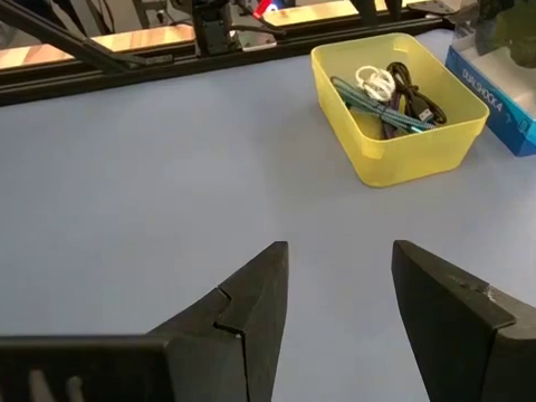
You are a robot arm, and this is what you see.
You point straight at the blue box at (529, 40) after moving 194 millimetres right and 75 millimetres up.
Compared with the jaws, the yellow bin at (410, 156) is off to the right.
The axial distance from the jaws to the yellow bin is 224 millimetres.
Counting only the direction the gripper points, the blue box is ahead of the jaw tips by 276 millimetres.
